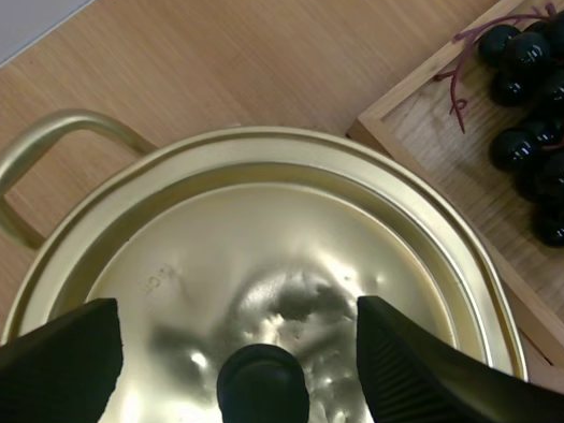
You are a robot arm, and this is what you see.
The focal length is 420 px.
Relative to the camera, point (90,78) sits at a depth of 220mm.
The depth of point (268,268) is 140mm.
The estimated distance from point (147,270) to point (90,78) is 133mm.
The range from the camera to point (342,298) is 139mm.
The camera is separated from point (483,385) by 65mm.
